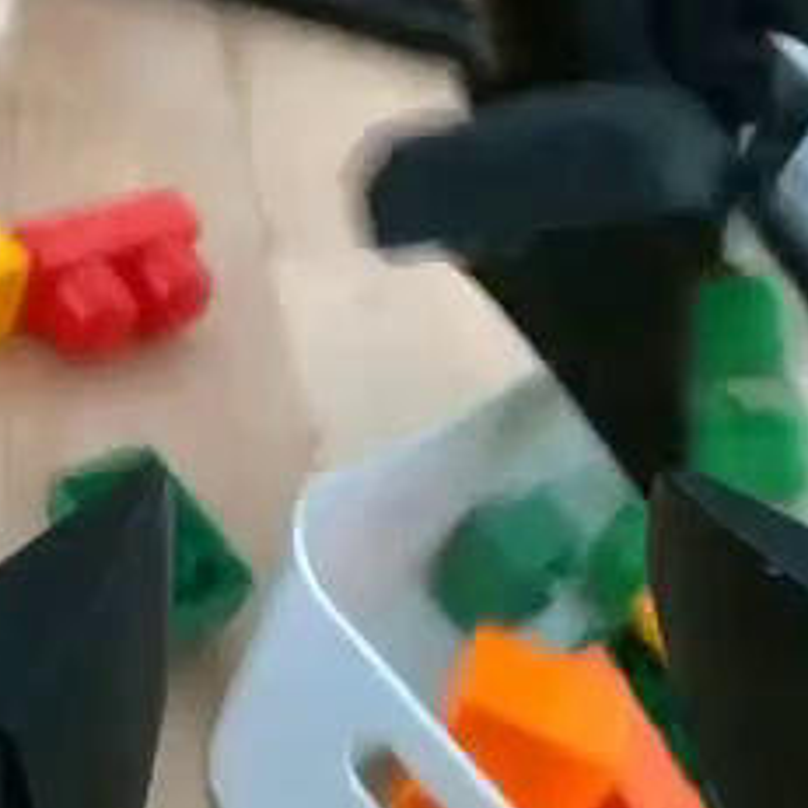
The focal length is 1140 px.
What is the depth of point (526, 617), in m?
0.289
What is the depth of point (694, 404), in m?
0.245
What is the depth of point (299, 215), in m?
0.454
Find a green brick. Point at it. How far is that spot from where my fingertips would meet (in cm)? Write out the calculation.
Where the fingertips would meet: at (425, 518), depth ≈ 10.9 cm
Green brick: at (512, 543), depth ≈ 29.1 cm
Ahead = object depth - fingertip depth = 29.1 - 10.9 = 18.2 cm
Right of the fingertips ≈ 4.0 cm
Down from the fingertips ≈ 3.8 cm
Total distance = √(ahead² + right² + down²) = √(18.2² + 4.0² + 3.8²) = 19.0 cm
